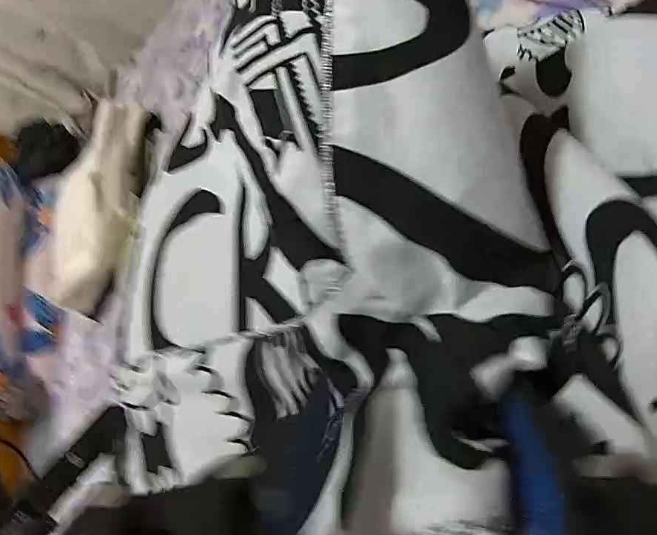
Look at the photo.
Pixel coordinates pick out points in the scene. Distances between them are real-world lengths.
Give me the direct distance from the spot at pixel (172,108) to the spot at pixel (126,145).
3.6 inches.
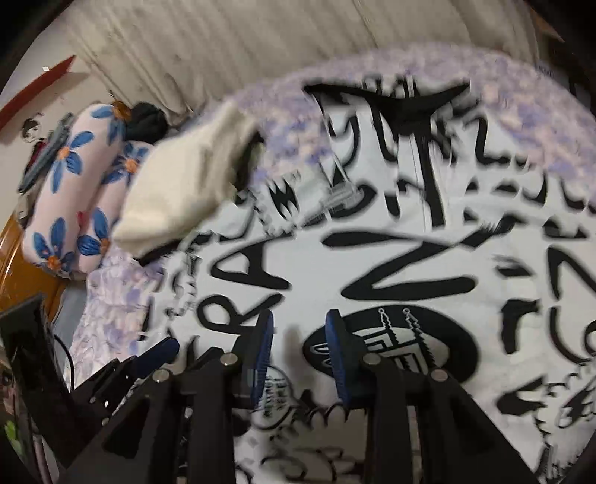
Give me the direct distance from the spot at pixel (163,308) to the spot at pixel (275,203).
7.8 inches.
